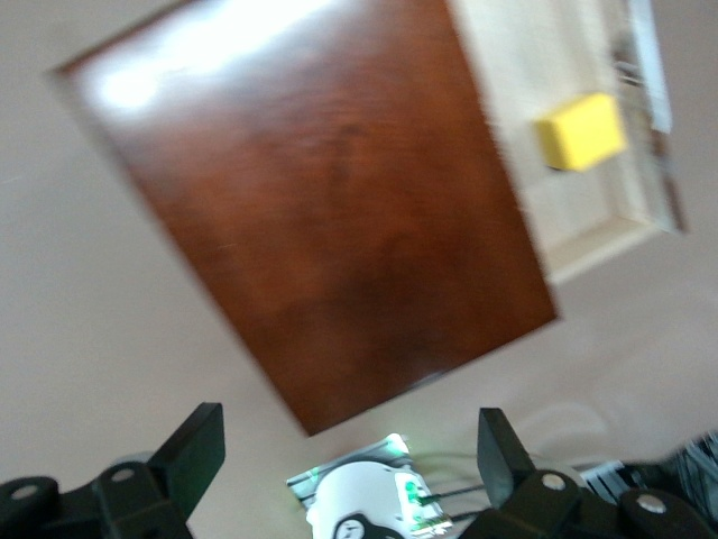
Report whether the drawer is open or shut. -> Open
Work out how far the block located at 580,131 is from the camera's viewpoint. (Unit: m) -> 0.411
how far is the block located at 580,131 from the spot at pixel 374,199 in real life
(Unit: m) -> 0.231
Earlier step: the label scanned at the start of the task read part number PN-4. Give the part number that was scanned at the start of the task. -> PN-4
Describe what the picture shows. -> A blurry view from above shows a glossy reddish-brown wooden cabinet with a drawer pulled out and a yellow block inside it, on a pale surface, with black gripper fingers and a white device with green lights at the bottom.
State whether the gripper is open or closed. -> Open
